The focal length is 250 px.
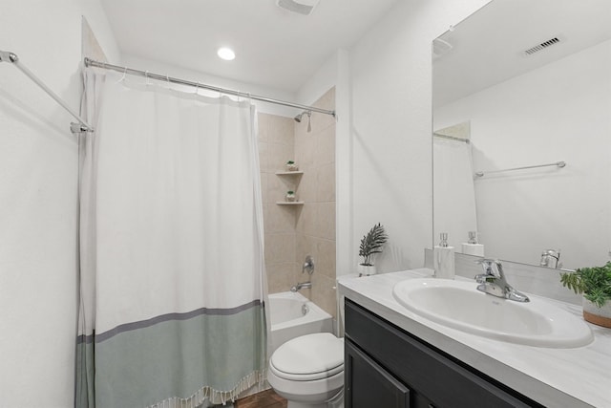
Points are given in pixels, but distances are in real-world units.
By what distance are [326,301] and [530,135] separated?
175 centimetres

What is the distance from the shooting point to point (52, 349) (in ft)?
3.16

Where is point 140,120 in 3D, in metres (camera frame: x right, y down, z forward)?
(-0.89, -0.45, 1.36)

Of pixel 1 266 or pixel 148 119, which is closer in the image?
pixel 1 266

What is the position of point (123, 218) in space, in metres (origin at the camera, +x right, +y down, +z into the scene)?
(-0.93, 0.07, 1.29)

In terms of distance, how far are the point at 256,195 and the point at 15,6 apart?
1156 millimetres

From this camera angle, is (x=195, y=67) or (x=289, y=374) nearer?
(x=289, y=374)

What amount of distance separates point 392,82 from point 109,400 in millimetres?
2303

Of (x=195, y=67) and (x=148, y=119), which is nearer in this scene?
(x=148, y=119)

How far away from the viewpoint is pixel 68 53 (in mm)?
1092

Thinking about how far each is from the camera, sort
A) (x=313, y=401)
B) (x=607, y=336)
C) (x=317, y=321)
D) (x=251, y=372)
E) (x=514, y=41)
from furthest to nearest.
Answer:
(x=317, y=321) > (x=251, y=372) > (x=313, y=401) > (x=514, y=41) > (x=607, y=336)

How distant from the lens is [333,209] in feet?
6.64

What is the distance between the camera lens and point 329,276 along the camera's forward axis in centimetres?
208

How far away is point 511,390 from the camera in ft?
1.66

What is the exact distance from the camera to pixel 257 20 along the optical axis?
167 centimetres

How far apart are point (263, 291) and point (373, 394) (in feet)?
2.97

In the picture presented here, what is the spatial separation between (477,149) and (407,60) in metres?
0.73

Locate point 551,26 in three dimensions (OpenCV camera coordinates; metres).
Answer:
(0.88, -0.63, 0.90)

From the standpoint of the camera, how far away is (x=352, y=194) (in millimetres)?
1997

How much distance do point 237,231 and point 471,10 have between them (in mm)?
1625

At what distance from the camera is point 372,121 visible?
176cm

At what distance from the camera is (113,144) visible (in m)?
1.29

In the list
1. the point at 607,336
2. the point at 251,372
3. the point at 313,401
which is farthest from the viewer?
the point at 251,372
